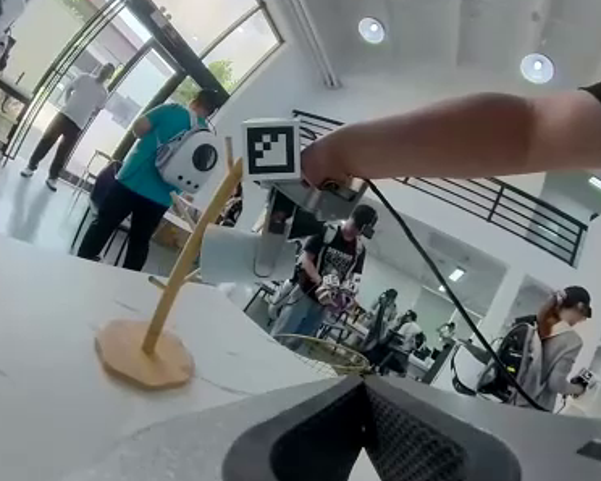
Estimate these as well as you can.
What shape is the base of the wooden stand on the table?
Flat, with several straight sides

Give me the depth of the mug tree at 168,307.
Roughly 36 centimeters.

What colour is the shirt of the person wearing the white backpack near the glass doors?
Teal

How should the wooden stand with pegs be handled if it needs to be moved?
Grip it firmly low on its post and keep it upright so it doesn't tip over.

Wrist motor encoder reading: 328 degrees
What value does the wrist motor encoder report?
The wrist motor encoder reports 328 degrees.

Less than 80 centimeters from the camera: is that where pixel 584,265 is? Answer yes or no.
No.

